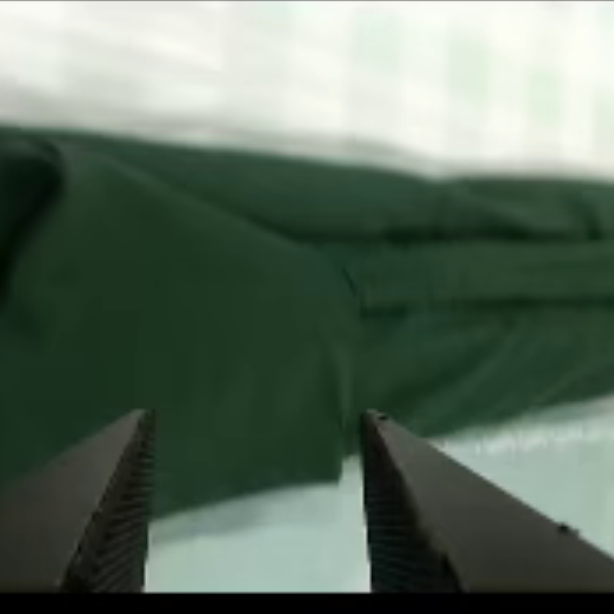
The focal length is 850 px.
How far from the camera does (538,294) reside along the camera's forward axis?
52.5 cm

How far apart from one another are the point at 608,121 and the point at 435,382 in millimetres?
252

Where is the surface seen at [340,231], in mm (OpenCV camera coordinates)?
(17, -38, 430)

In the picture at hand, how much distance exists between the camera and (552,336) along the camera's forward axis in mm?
535

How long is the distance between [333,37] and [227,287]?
152mm

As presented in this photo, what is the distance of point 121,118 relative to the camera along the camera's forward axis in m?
0.358

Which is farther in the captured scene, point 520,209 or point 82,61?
point 520,209

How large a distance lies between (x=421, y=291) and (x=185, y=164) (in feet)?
0.501

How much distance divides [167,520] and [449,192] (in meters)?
0.239

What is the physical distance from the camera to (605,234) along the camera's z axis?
0.575 metres

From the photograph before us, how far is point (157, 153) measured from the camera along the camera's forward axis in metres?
0.366

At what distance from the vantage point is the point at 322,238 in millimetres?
425

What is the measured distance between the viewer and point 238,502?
15.51 inches

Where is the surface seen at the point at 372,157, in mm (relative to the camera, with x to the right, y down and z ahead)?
(34, -80, 451)

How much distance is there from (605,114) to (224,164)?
0.323 metres

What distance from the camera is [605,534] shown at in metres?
0.590

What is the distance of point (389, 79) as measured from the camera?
0.459 metres

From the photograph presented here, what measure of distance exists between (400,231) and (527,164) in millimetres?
127

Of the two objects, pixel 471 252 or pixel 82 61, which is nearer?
pixel 82 61

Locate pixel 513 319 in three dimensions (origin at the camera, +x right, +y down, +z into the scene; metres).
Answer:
(0.123, 0.007, 0.512)
